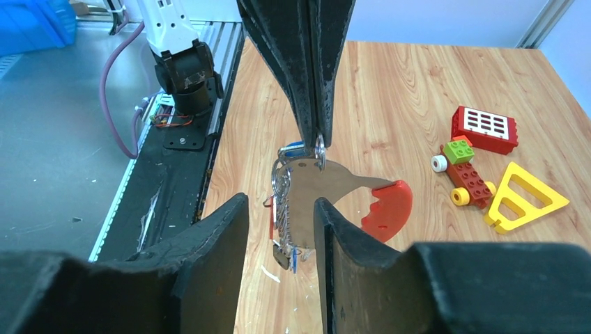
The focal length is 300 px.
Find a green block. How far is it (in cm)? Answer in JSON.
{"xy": [458, 152], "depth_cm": 46.4}
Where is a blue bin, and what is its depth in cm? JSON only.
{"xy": [37, 21], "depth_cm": 62.7}
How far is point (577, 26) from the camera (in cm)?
63.5
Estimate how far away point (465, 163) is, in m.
0.478
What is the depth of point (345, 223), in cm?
10.3
